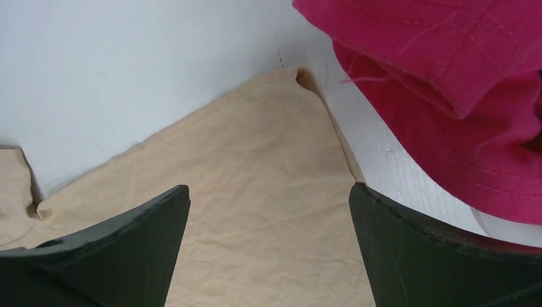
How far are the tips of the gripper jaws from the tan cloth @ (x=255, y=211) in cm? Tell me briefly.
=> Looks like 12.4 cm.
